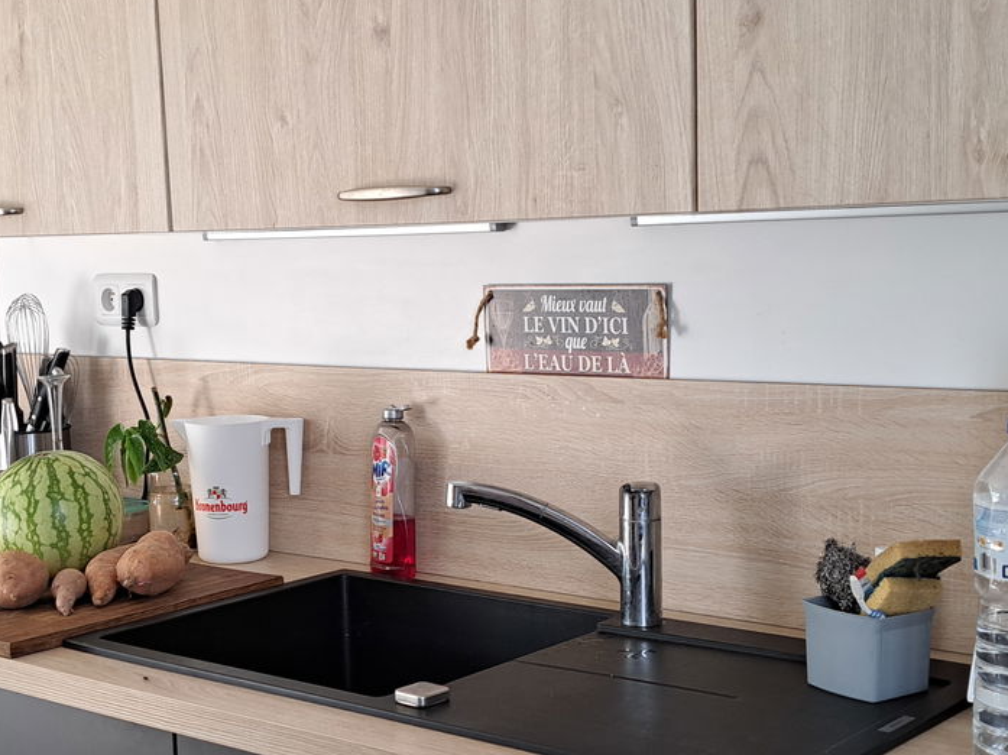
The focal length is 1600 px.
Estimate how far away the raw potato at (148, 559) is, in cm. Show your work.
Opposite edges: (115, 564), (189, 564)
Actual size: about 10.5 cm
Apparent size = 189 - 115 = 74 px
Depth = focal length * actual size / apparent size = 1600 * 10.5 / 74 = 227.0 cm
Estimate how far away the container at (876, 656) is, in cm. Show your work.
Opposite edges: (805, 649), (930, 649)
Actual size: about 13.5 cm
Apparent size = 930 - 805 = 125 px
Depth = focal length * actual size / apparent size = 1600 * 13.5 / 125 = 172.8 cm
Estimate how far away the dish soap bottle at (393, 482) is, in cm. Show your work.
Opposite edges: (393, 406), (393, 578)
Actual size: about 25.2 cm
Apparent size = 578 - 406 = 172 px
Depth = focal length * actual size / apparent size = 1600 * 25.2 / 172 = 234.4 cm
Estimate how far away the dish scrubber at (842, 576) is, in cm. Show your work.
Opposite edges: (842, 543), (842, 611)
Actual size: about 7.5 cm
Apparent size = 611 - 543 = 68 px
Depth = focal length * actual size / apparent size = 1600 * 7.5 / 68 = 176.5 cm
